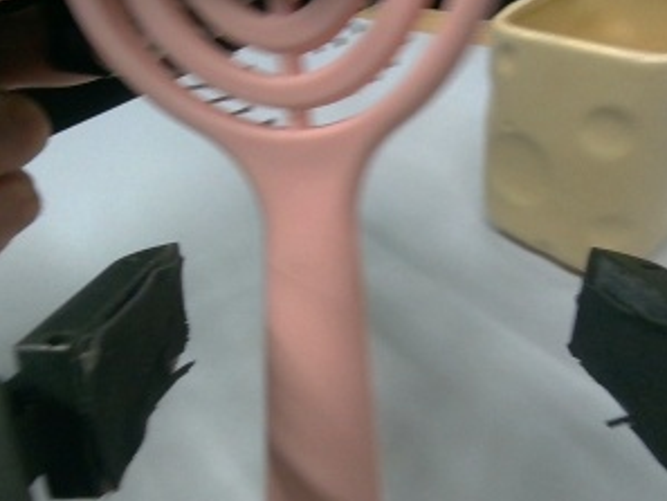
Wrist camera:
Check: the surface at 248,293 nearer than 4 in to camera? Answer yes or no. No
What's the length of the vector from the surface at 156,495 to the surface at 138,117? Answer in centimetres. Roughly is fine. 36 cm
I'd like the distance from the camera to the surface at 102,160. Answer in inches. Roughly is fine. 16 in
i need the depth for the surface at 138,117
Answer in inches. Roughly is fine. 18 in
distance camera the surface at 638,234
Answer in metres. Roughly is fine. 0.21 m
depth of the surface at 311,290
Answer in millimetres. 85 mm
